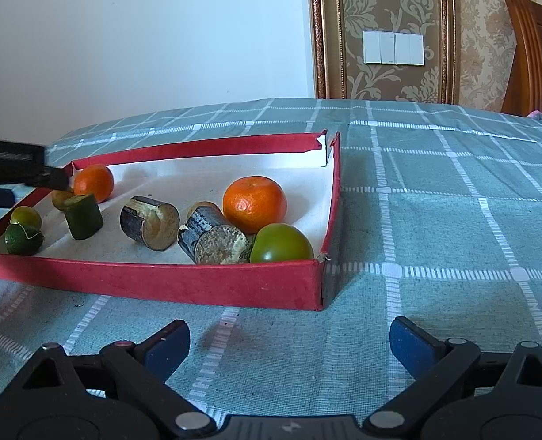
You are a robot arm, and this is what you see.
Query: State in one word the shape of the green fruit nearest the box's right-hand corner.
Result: round
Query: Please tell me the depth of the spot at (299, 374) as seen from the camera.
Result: 5.4 inches
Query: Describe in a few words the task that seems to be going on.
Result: picking or sorting items in a box
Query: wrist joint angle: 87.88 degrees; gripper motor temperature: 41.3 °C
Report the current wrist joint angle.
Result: The wrist joint angle is 87.88 degrees.
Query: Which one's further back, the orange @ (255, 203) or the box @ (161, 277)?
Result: The orange
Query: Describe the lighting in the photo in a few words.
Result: soft, fairly even indoor light
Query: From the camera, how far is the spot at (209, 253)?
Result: 7.4 inches
